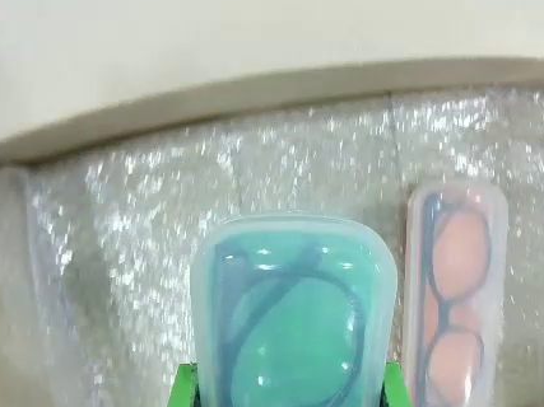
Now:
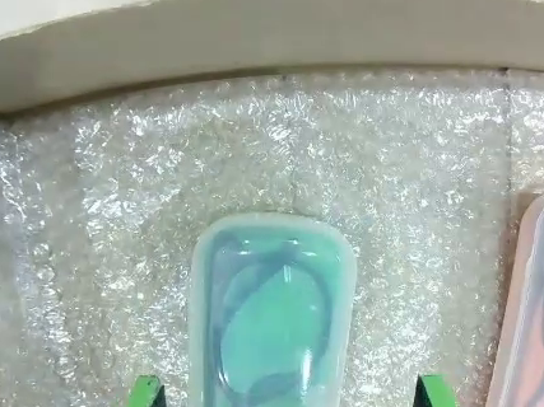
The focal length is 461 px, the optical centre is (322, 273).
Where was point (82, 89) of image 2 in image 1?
[88, 143]
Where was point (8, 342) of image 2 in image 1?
[47, 323]
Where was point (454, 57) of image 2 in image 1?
[340, 95]
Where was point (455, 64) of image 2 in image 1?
[344, 98]
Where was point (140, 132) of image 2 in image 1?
[131, 169]
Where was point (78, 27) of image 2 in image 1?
[94, 112]
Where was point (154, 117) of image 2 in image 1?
[140, 157]
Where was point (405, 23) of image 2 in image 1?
[292, 85]
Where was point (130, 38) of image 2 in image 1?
[124, 114]
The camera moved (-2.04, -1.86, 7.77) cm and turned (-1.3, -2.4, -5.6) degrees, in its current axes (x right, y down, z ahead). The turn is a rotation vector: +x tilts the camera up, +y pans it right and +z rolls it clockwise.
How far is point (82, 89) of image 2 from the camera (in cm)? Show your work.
Match in image 1: (88, 143)
Lens distortion: too large to triangulate
Depth ≈ 14.2 cm
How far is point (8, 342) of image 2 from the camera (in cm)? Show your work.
Match in image 1: (47, 323)
Lens distortion: too large to triangulate
Depth ≈ 14.8 cm
